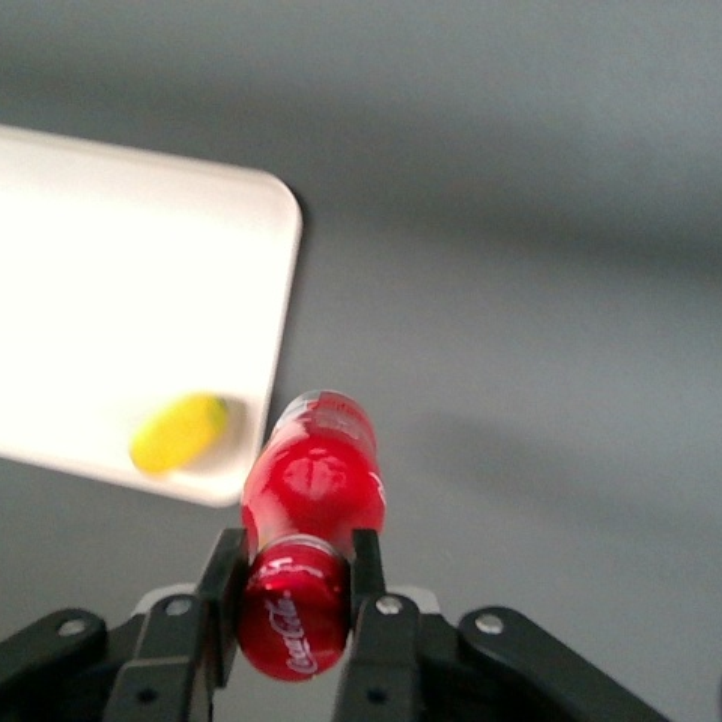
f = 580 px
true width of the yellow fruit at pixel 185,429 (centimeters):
4.2
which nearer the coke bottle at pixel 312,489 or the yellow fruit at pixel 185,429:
coke bottle
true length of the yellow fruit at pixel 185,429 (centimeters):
8.2
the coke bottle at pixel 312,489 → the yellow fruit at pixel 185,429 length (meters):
0.282
